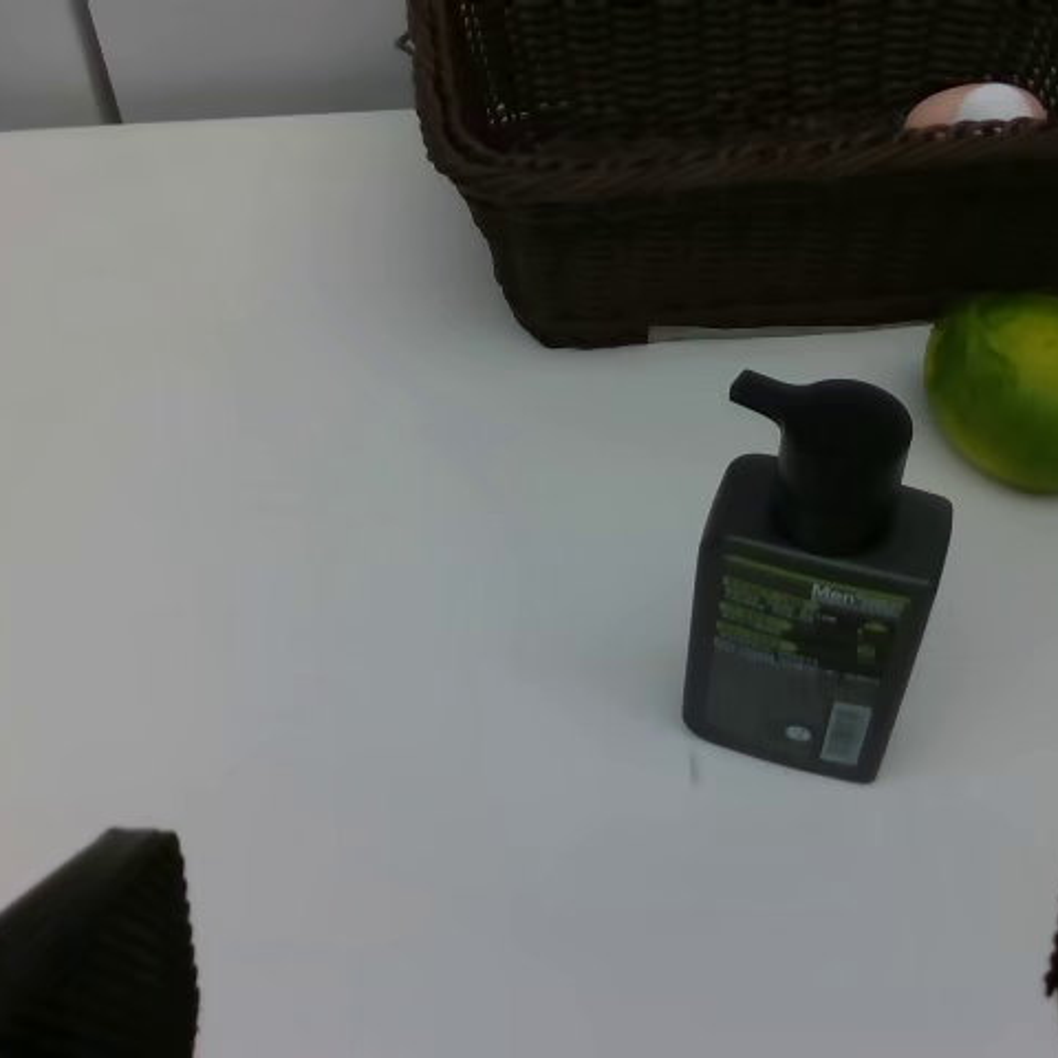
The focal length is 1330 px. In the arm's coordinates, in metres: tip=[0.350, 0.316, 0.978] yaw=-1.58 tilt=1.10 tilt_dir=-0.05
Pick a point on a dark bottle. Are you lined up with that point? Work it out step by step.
Dark bottle: pixel (823, 556)
Spot straight below the gripper: below the picture
Gap right in the picture ≈ 0.071 m
Gap up in the picture ≈ 0.163 m
Picture right, in the arm's axes = (cos(yaw), sin(yaw)) = (cos(-1.58), sin(-1.58)) = (-0.009, -1.000)
Picture up, in the arm's axes = (-sin(yaw), cos(yaw)) = (1.000, -0.009)
Move = gap right × picture right + gap up × picture up = 0.071 × (-0.009, -1.000) + 0.163 × (1.000, -0.009) = (0.162, -0.072) m
Goal = tip + move = (0.350, 0.316) + (0.162, -0.072) = (0.512, 0.244) m
Distance to move = √(0.162² + (-0.072)²) = 0.177 m
Lined up (within 0.02 m)? 0.177 ≥ 0.02, so no
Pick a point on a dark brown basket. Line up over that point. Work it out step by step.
Dark brown basket: pixel (666, 164)
Spot straight below the gripper: below the picture
Gap right in the picture ≈ 0.038 m
Gap up in the picture ≈ 0.334 m
Picture right, in the arm's axes = (cos(yaw), sin(yaw)) = (cos(-1.58), sin(-1.58)) = (-0.009, -1.000)
Picture up, in the arm's axes = (-sin(yaw), cos(yaw)) = (1.000, -0.009)
Move = gap right × picture right + gap up × picture up = 0.038 × (-0.009, -1.000) + 0.334 × (1.000, -0.009) = (0.334, -0.041) m
Goal = tip + move = (0.350, 0.316) + (0.334, -0.041) = (0.684, 0.275) m
Distance to move = √(0.334² + (-0.041)²) = 0.337 m
Lined up before moving (within 0.02 m)? 0.337 ≥ 0.02, so no
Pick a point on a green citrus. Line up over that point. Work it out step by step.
Green citrus: pixel (1039, 391)
Spot straight below the gripper: below the picture
Gap right in the picture ≈ 0.168 m
Gap up in the picture ≈ 0.277 m
Picture right, in the arm's axes = (cos(yaw), sin(yaw)) = (cos(-1.58), sin(-1.58)) = (-0.009, -1.000)
Picture up, in the arm's axes = (-sin(yaw), cos(yaw)) = (1.000, -0.009)
Move = gap right × picture right + gap up × picture up = 0.168 × (-0.009, -1.000) + 0.277 × (1.000, -0.009) = (0.275, -0.170) m
Goal = tip + move = (0.350, 0.316) + (0.275, -0.170) = (0.625, 0.146) m
Distance to move = √(0.275² + (-0.170)²) = 0.323 m
Lined up before moving (within 0.02 m)? 0.323 ≥ 0.02, so no
